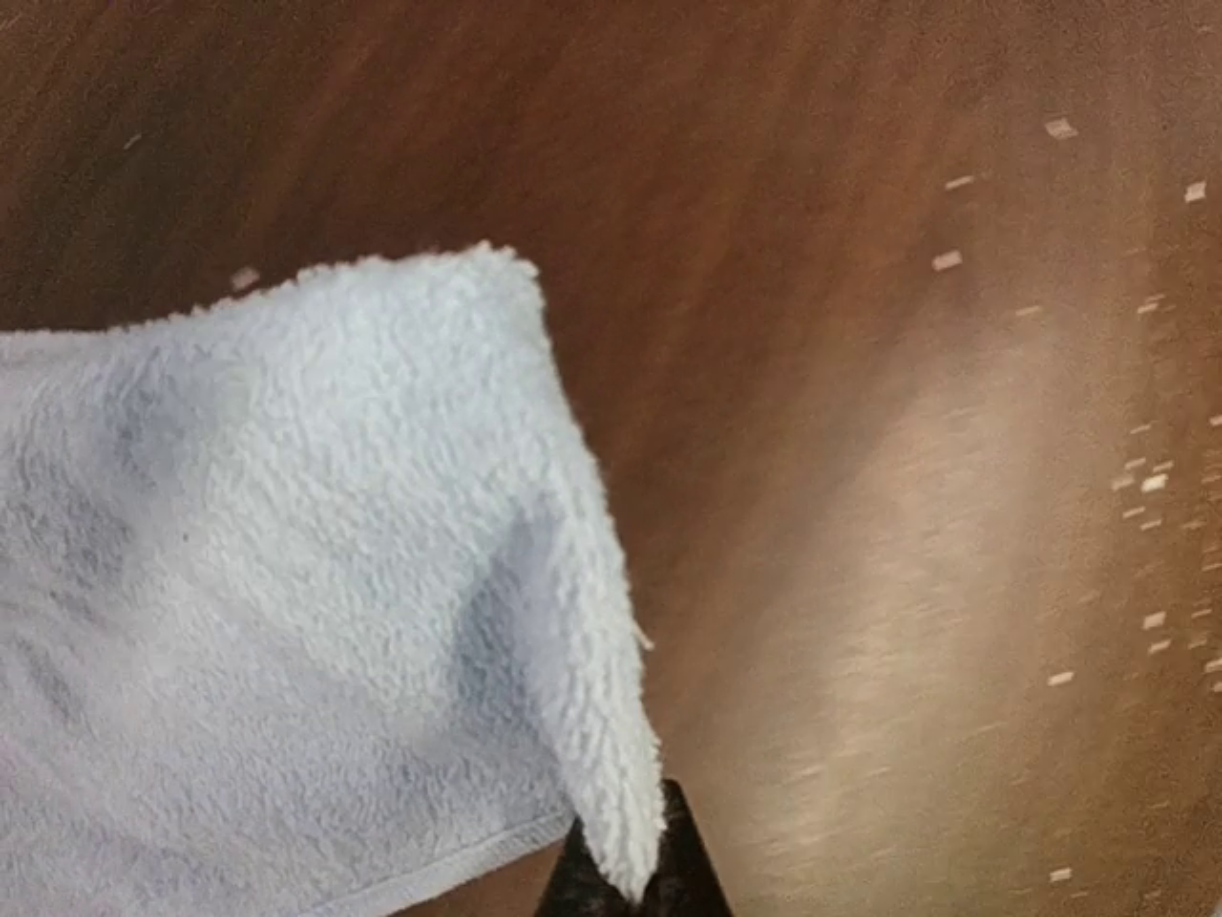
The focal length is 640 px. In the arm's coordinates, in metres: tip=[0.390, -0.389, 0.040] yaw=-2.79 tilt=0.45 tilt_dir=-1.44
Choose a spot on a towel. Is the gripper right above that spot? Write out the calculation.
Towel: pixel (319, 639)
Going straight down, the gripper lands at: (620, 751)
Offset right in the image ≈ -0.052 m
Offset up in the image ≈ 0.027 m
Image right, in the arm's axes = (cos(yaw), sin(yaw)) = (cos(-2.79), sin(-2.79)) = (-0.939, -0.344)
Image up, in the arm's axes = (-sin(yaw), cos(yaw)) = (0.344, -0.939)
Move = offset right · image right + offset up · image up = -0.052 · (-0.939, -0.344) + 0.027 · (0.344, -0.939) = (0.058, -0.007) m
Goal = tip + move = (0.390, -0.389) + (0.058, -0.007) = (0.448, -0.396) m
Length of the move = √(0.058² + (-0.007)²) = 0.058 m
Lined up (within 0.02 m)? 0.058 ≥ 0.02, so no
